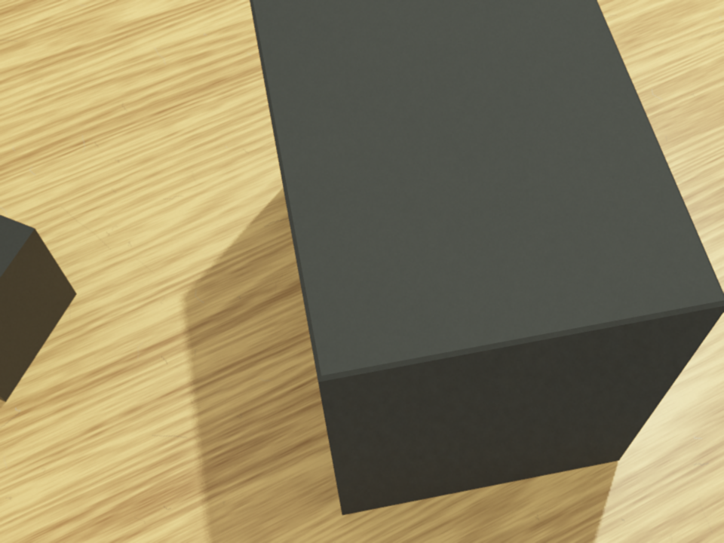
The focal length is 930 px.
how far away is the spot at pixel (111,391) from the camera in this shot
A. 16.0 centimetres
B. 27.6 centimetres
C. 5.4 centimetres
D. 9.3 centimetres
Answer: B
Estimate the camera's range to the spot at pixel (297,194).
A. 8.8 centimetres
B. 41.1 centimetres
C. 4.1 centimetres
D. 19.0 centimetres
Answer: D
Estimate the camera's range to the spot at pixel (71,270).
A. 60.0 centimetres
B. 121.5 centimetres
C. 29.7 centimetres
D. 245.8 centimetres
Answer: C
Distance from camera: which is greater, the spot at pixel (606,7) or the spot at pixel (374,41)?
A. the spot at pixel (606,7)
B. the spot at pixel (374,41)
Answer: A
What is the Euclidean distance between the spot at pixel (374,41) and the spot at pixel (606,7)?
A. 25.8 centimetres
B. 16.9 centimetres
Answer: B
what is distance of the spot at pixel (406,139) to the camera
A. 6.9 centimetres
B. 4.1 centimetres
C. 11.6 centimetres
D. 19.6 centimetres
Answer: D
Check whether the distance from the camera to the spot at pixel (366,253) exceeds 8.3 centimetres.
A. No
B. Yes
Answer: B
